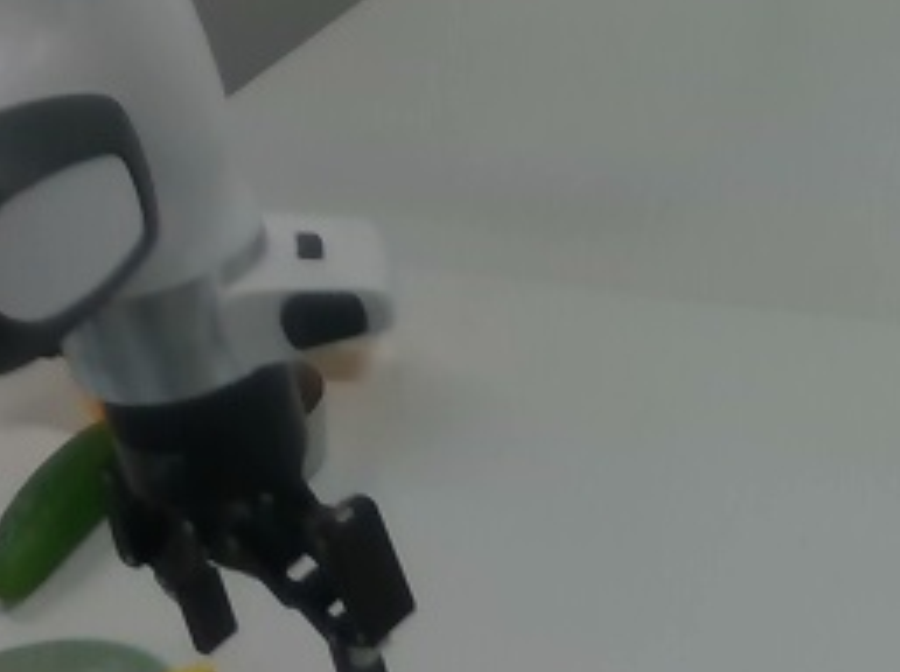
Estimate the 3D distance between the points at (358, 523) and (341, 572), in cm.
2.1
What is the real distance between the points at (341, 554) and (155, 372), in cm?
10.5
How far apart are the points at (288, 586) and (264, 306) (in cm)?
13.0
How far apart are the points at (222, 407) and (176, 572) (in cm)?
12.0
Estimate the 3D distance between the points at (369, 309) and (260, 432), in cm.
6.9
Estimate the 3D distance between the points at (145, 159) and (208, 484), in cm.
14.5
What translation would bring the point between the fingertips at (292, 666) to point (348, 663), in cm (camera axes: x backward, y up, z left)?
4.4, 0.7, -3.3
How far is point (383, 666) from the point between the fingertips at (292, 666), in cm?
5.8
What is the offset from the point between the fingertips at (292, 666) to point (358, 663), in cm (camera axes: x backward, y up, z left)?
4.7, 0.7, -3.7
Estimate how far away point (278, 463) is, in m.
0.851
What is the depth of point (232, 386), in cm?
83.4
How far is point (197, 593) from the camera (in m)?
0.942
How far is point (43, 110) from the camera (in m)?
0.713
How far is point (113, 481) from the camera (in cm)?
90.9
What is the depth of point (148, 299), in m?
0.785
